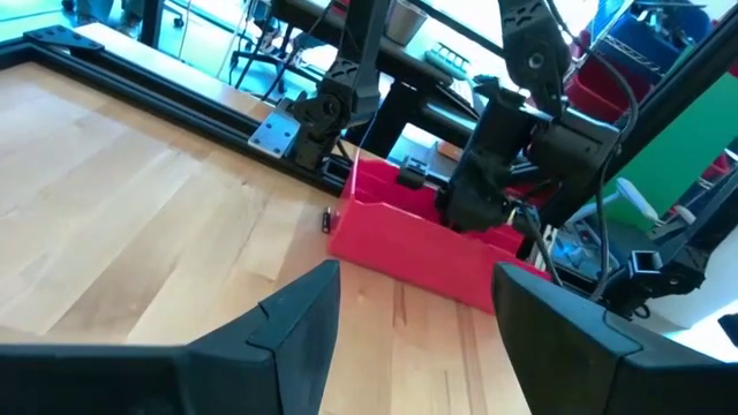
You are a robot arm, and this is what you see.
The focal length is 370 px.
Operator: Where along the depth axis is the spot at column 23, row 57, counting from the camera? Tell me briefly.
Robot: The range from the camera to the spot at column 23, row 57 is 17.9 inches.
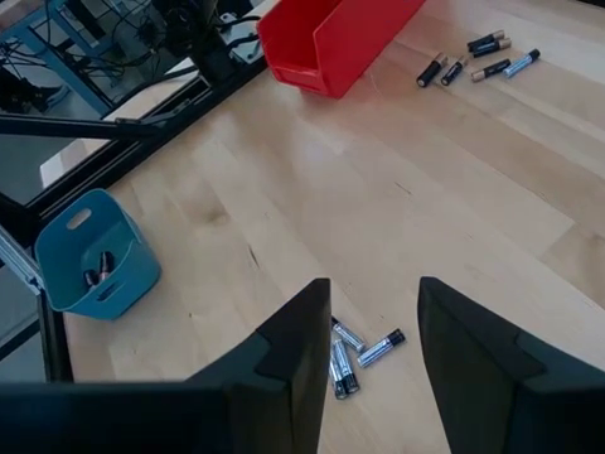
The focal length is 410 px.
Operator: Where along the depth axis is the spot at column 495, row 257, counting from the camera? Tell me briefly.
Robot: The range from the camera to the spot at column 495, row 257 is 13.0 inches.
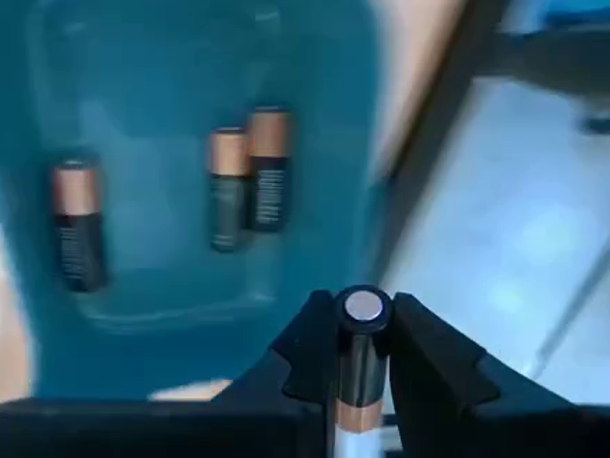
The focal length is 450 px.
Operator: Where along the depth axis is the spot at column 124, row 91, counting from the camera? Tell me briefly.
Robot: The range from the camera to the spot at column 124, row 91 is 6.0 inches.
